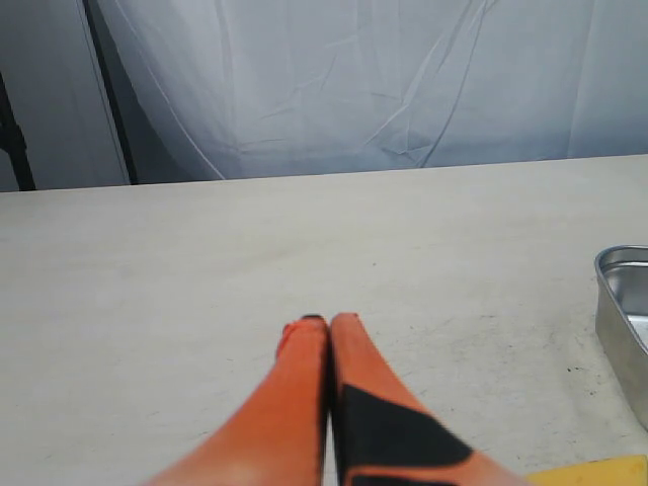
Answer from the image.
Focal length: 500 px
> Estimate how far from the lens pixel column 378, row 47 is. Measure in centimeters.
Pixel column 378, row 47 sits about 68.7 centimeters away.
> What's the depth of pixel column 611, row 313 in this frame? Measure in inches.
The depth is 13.6 inches.
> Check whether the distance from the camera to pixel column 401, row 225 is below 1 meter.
yes
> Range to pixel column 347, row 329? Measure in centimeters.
Its depth is about 10.8 centimeters.
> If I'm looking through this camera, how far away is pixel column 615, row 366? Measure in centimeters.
Pixel column 615, row 366 sits about 35.2 centimeters away.
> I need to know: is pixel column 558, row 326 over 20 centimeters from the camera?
yes
